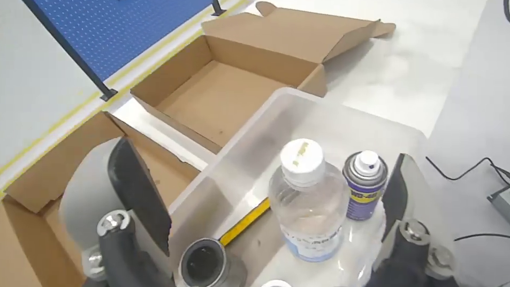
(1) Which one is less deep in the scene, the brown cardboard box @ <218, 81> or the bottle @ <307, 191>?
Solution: The bottle is closest.
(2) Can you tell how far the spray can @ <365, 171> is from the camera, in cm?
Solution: 24.2 centimetres, roughly.
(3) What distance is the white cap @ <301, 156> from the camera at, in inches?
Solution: About 7.3 inches.
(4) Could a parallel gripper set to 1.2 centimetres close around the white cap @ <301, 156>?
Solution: No.
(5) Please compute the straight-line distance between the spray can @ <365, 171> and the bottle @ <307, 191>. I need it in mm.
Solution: Around 79 millimetres.
